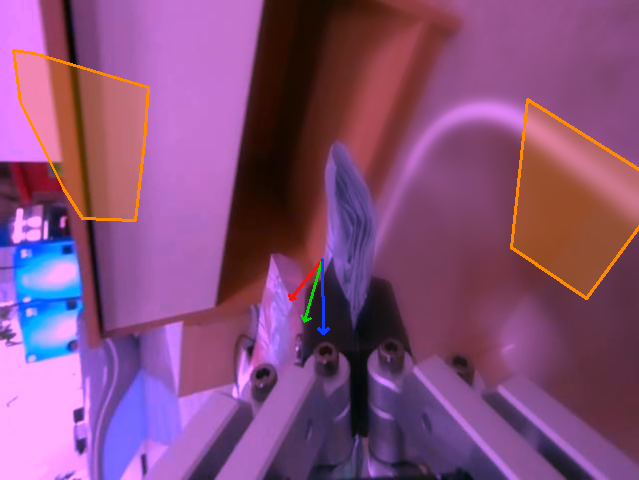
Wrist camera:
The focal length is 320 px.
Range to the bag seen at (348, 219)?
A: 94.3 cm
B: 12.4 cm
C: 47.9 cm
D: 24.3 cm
B

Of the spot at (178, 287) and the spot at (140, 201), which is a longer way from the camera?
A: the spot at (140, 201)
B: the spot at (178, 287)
B

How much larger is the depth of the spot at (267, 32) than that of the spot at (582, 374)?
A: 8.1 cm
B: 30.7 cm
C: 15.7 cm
B

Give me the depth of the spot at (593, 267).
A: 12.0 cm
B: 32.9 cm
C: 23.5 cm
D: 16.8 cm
B

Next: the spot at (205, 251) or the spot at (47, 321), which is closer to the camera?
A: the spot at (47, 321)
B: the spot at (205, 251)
B

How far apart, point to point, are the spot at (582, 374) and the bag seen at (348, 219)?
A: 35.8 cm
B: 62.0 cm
A

